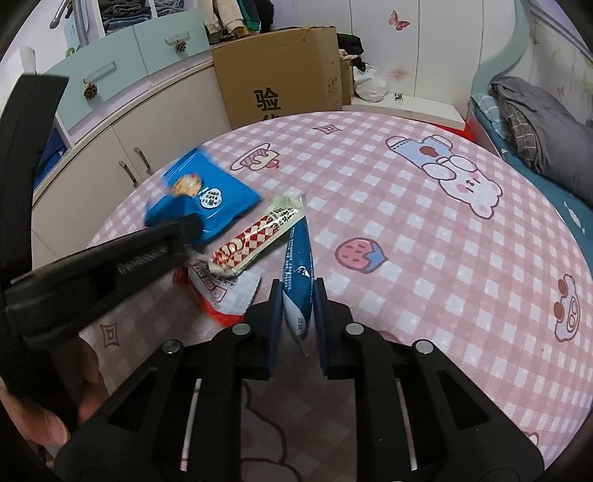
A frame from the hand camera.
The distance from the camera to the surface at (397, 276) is 129 millimetres.
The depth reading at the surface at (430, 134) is 228 millimetres.
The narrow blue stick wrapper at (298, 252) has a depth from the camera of 132 millimetres.
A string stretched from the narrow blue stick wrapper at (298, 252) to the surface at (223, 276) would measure 51 millimetres.
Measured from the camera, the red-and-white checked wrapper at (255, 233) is 142 millimetres away.
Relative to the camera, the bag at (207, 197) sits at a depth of 169 millimetres.
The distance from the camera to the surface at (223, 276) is 139 millimetres.
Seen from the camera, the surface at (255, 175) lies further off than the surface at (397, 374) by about 149 millimetres.
